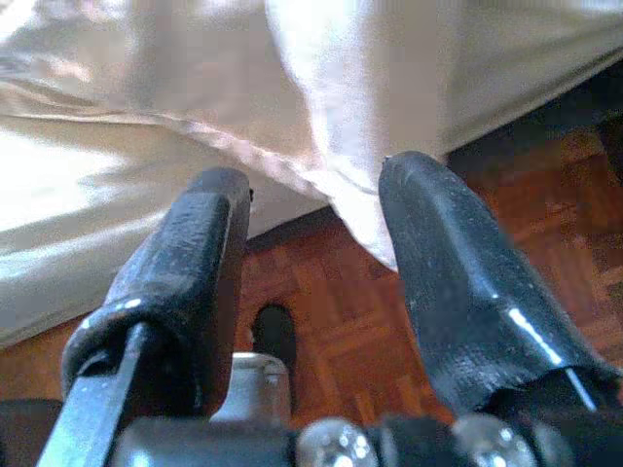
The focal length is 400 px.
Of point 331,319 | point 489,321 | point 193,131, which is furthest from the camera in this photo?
point 331,319

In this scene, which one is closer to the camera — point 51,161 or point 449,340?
point 449,340

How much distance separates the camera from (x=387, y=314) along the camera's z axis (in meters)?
0.692

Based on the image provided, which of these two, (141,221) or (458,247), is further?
(141,221)

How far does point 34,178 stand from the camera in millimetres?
244

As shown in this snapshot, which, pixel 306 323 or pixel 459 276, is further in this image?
pixel 306 323

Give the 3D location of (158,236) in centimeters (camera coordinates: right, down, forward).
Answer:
(-2.5, 0.1, 6.3)

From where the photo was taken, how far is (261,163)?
24.4 centimetres

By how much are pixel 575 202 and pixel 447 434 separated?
0.810 meters

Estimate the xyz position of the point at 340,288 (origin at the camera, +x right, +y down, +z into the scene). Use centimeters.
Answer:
(5.4, 10.3, 69.0)

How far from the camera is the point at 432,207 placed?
0.070 m

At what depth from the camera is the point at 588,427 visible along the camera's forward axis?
5.2 centimetres

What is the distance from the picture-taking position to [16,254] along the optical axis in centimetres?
26.3

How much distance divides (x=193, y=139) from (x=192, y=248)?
0.190 m

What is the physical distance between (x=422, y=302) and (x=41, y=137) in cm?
25.8

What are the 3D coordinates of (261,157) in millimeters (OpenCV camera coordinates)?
(-30, -45, 241)

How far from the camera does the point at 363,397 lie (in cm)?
68.6

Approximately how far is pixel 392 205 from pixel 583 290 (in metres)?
0.789

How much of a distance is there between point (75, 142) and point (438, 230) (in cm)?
24.4

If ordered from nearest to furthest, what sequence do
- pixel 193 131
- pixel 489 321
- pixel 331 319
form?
pixel 489 321, pixel 193 131, pixel 331 319

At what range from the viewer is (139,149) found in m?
0.239

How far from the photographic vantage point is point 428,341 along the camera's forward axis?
0.071 m

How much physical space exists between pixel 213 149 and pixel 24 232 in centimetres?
13.9
